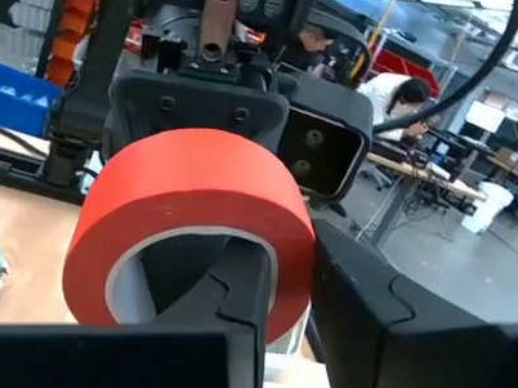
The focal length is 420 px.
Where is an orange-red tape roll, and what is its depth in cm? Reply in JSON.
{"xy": [190, 182], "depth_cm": 8.4}
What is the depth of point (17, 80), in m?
2.408
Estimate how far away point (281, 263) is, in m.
0.094
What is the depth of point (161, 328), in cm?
3.6
